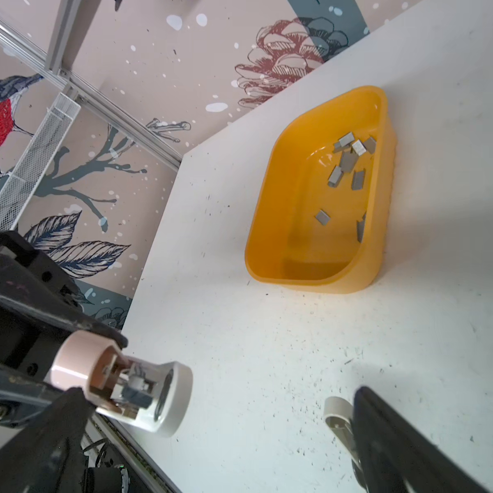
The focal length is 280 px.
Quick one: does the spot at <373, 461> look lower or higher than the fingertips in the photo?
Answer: lower
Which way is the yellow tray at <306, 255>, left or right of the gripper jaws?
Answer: right
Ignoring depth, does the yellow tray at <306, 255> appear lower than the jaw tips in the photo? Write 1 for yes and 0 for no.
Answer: 0
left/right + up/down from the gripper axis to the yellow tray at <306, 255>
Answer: 0.123 meters to the right, 0.098 meters down
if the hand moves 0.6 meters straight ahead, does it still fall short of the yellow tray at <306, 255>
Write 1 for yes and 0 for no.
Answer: 0
